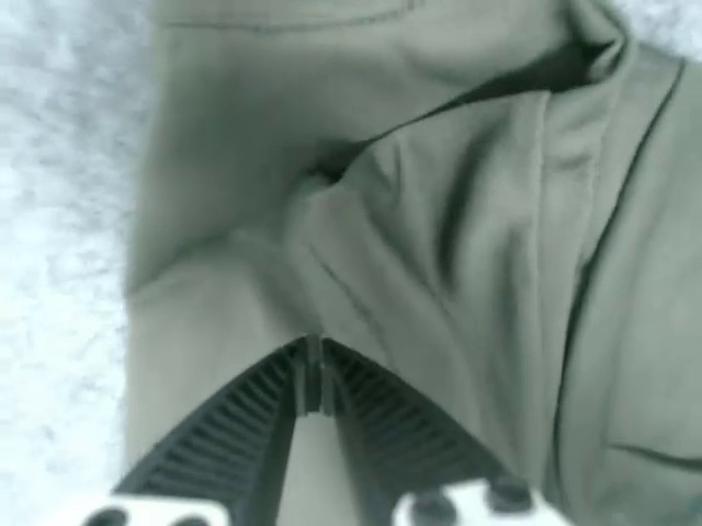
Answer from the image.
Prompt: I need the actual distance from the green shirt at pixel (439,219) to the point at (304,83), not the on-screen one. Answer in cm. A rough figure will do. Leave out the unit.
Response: 5

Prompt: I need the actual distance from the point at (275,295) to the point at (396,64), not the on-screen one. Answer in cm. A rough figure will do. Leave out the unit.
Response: 7

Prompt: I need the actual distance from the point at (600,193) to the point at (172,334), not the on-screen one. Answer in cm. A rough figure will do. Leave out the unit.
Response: 12

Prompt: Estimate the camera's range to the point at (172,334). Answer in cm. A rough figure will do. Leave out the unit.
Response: 14

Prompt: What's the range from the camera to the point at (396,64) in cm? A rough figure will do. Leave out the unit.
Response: 11

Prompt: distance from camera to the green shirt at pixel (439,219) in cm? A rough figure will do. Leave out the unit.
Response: 13

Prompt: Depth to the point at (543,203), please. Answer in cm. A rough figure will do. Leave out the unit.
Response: 12

